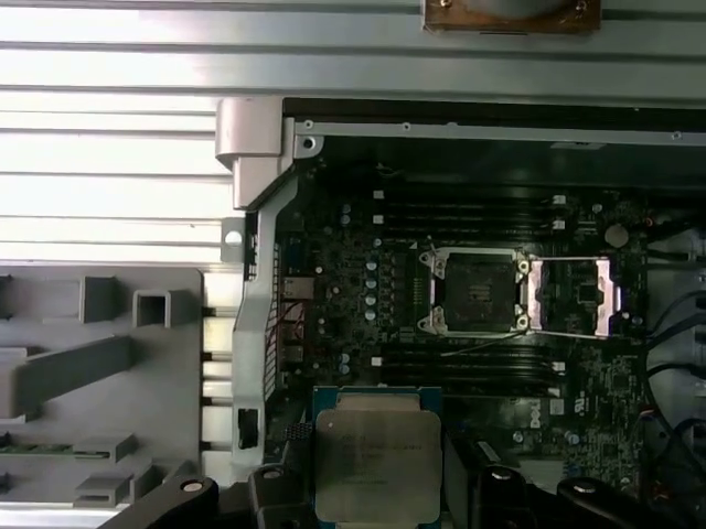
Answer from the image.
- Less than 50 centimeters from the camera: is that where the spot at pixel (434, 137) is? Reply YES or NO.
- YES
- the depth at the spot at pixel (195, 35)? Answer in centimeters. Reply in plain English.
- Seen from the camera, the spot at pixel (195, 35) lies at a depth of 39.6 centimeters.
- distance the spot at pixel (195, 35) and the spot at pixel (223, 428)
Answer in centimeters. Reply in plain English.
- distance from the spot at pixel (195, 35) to the spot at pixel (223, 428) is roughly 35.6 centimeters
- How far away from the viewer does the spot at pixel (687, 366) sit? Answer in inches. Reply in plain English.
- Measured from the camera, the spot at pixel (687, 366) is 14.7 inches away.
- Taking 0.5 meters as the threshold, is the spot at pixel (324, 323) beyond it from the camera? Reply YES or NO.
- NO
